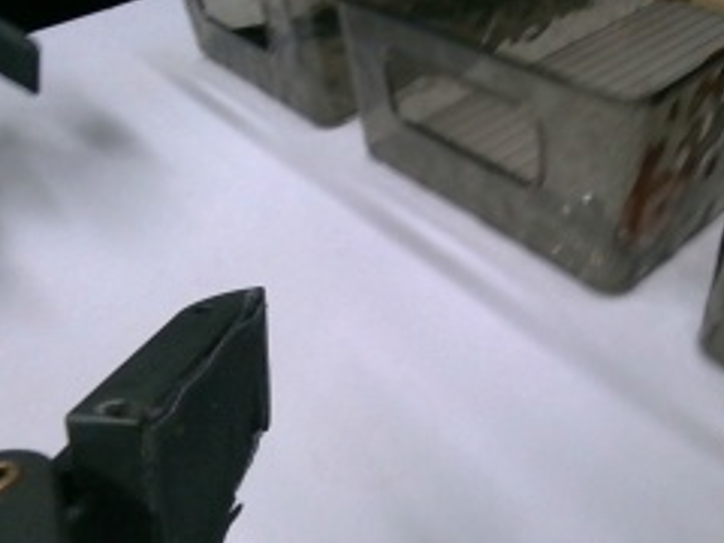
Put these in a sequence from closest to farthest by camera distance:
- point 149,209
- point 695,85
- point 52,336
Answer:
point 695,85 < point 52,336 < point 149,209

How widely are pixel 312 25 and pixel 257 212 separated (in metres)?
0.09

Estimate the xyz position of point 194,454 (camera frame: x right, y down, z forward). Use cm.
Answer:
(-1.8, 2.0, 7.3)

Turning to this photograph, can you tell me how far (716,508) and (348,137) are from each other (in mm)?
236

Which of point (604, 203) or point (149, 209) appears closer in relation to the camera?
point (604, 203)

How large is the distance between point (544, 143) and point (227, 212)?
151mm

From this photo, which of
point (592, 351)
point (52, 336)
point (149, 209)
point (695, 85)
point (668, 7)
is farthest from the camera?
point (668, 7)

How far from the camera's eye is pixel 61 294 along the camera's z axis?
0.28 metres

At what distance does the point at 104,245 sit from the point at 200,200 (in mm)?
45

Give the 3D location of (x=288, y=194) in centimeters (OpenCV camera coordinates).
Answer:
(-3.2, -3.5, 30.4)

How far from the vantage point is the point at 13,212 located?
331 mm

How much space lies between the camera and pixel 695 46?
0.35m

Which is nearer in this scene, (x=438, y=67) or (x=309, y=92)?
(x=438, y=67)

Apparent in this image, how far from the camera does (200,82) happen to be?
40.9 centimetres

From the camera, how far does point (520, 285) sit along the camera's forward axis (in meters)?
0.23

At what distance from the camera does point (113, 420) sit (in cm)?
6.3

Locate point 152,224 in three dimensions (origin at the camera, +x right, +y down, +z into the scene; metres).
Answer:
(-0.092, -0.021, 0.304)

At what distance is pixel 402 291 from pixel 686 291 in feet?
0.33

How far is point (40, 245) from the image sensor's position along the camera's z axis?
0.31 metres

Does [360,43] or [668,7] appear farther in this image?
[668,7]

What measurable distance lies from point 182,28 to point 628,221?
1.253 ft

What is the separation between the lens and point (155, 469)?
0.212 feet

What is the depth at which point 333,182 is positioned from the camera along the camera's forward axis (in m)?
0.30
